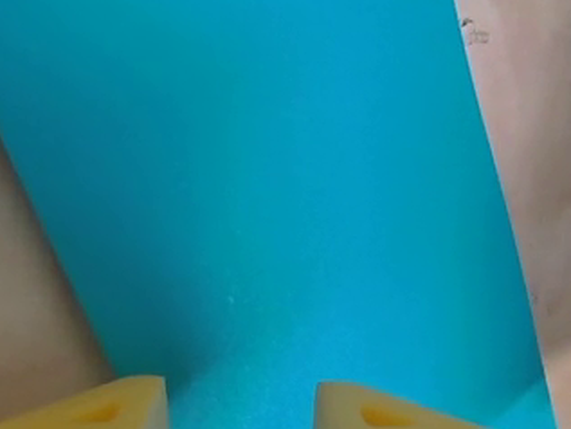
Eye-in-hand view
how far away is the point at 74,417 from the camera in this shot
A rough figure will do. 3 inches
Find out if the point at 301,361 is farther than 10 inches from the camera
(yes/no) no
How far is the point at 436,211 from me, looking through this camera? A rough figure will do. 6 inches
